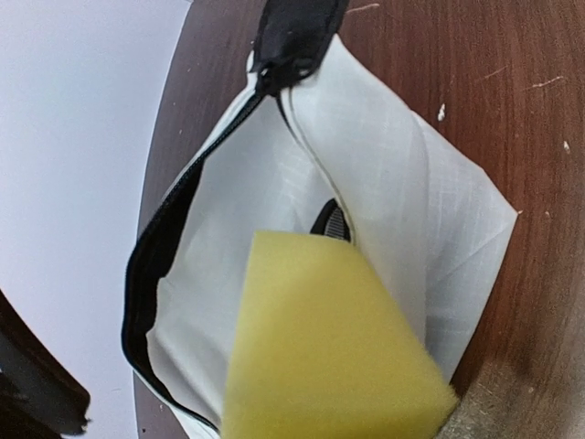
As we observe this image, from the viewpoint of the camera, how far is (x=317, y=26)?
90mm

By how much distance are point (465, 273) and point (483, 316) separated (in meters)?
0.021

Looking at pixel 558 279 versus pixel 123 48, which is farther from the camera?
pixel 123 48

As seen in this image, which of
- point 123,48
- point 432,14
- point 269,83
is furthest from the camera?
point 123,48

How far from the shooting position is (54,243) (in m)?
0.431

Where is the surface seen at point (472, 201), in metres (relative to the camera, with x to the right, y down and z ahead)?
(0.076, -0.012, 0.121)

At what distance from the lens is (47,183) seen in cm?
41.2

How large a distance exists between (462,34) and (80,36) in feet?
2.059

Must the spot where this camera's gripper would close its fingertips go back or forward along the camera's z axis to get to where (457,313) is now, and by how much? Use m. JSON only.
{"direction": "forward", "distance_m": 0.029}

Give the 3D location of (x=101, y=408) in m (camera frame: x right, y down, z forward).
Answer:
(-0.432, 0.389, 0.492)

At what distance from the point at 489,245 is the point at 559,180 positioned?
43 mm

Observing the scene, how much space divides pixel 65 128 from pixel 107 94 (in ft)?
0.333

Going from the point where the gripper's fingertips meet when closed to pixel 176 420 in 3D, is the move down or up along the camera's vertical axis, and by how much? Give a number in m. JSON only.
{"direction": "down", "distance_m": 0.208}

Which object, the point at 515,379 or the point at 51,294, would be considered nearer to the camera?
the point at 515,379

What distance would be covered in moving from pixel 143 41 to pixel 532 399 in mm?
725

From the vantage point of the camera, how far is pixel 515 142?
11.1 cm

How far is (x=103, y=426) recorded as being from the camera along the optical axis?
493 millimetres

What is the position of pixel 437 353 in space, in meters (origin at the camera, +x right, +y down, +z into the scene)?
(0.062, 0.057, 0.123)

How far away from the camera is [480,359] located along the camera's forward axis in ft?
0.371

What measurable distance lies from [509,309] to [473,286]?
20 mm

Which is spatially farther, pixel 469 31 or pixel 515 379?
pixel 469 31

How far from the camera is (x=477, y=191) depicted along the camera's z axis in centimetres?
12.1

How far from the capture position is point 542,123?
10.1cm

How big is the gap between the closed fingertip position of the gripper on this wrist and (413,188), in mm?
78

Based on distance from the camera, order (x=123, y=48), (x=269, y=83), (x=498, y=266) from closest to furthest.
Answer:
1. (x=269, y=83)
2. (x=498, y=266)
3. (x=123, y=48)

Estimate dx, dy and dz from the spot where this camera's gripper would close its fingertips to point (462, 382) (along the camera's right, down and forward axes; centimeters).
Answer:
(7.4, 1.8, 2.4)

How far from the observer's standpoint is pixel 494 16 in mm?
113
